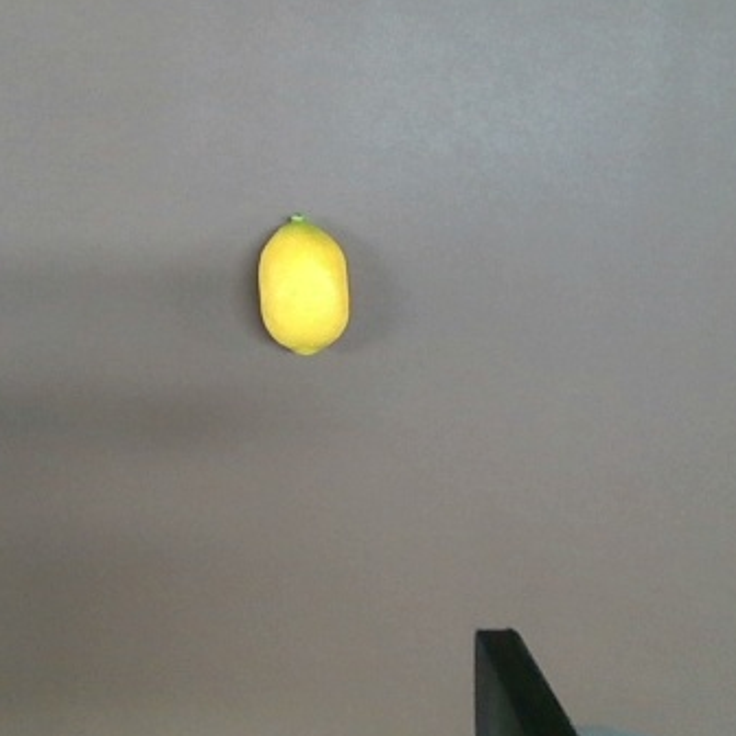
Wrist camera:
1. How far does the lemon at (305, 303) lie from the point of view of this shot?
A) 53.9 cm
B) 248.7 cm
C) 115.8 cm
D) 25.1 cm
A) 53.9 cm
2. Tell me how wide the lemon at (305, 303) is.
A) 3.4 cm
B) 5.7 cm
B) 5.7 cm
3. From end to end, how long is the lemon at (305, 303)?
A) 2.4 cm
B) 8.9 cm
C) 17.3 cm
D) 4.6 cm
B) 8.9 cm
